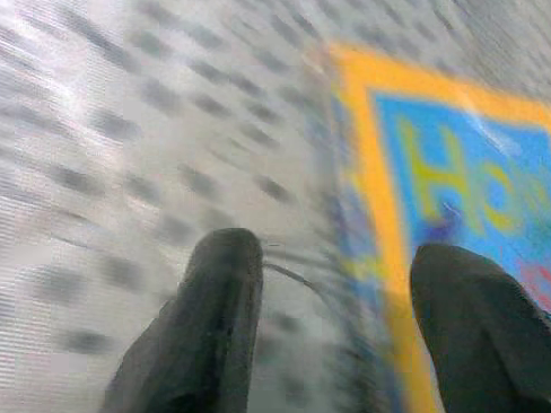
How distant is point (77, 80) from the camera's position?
0.389ft

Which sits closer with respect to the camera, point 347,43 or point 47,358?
point 47,358

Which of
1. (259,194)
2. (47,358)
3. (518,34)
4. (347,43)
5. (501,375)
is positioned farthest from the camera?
(518,34)

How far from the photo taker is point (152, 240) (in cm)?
11.3

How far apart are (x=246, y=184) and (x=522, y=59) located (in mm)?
179

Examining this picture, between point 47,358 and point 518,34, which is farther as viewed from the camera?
point 518,34

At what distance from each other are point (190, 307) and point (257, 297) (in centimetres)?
2.8

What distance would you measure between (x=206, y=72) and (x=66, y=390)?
8.8 cm

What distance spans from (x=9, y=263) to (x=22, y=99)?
0.039m

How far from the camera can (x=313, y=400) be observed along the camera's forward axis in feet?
0.378

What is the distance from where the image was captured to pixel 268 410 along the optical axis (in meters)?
0.110

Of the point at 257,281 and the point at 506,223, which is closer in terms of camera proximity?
the point at 257,281

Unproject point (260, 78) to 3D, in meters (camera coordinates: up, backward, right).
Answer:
(0.038, -0.141, -0.004)

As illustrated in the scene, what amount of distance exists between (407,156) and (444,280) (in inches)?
3.07

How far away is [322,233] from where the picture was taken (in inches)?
5.18

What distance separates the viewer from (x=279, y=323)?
11.8 cm

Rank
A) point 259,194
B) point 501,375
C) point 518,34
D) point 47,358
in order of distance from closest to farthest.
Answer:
point 501,375, point 47,358, point 259,194, point 518,34

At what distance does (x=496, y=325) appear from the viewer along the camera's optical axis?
6.4 cm

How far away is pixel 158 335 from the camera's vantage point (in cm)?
7.0

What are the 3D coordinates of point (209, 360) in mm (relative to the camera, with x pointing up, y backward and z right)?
(-21, -63, -9)

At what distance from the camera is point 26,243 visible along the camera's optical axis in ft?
0.334

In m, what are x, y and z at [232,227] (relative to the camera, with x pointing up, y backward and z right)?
(-0.006, -0.122, -0.011)

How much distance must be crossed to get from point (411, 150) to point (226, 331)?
0.108 metres
